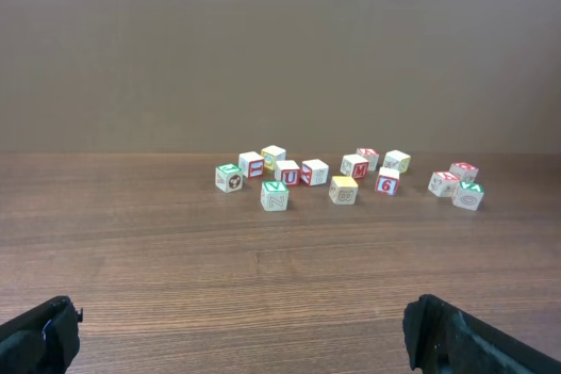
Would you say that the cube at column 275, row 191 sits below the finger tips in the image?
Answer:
no
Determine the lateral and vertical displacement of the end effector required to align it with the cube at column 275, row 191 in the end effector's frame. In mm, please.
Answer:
38 mm right / 129 mm down
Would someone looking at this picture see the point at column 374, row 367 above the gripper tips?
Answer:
no
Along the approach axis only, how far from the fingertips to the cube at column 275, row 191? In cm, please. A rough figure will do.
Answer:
34 cm
